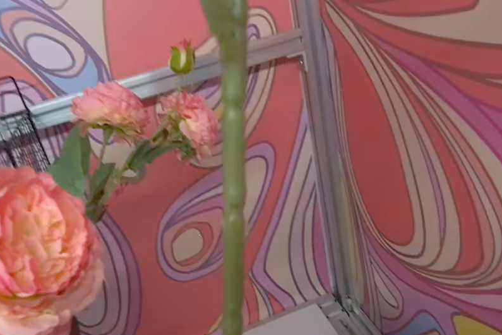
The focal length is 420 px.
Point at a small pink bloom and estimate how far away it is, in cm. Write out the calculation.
Location: (108, 106)
Endpoints: (78, 96), (155, 120)
Apparent size = sqrt((155 - 78)^2 + (120 - 96)^2) = 81 px
Actual size ≈ 7.8 cm
Distance from the camera = focal length * actual size / apparent size = 420 * 7.8 / 81 = 40.4 cm
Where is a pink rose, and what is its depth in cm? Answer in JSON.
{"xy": [7, 243], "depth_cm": 17.0}
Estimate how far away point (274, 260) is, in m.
0.793
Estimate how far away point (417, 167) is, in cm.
48.0
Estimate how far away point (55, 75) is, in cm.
61.0
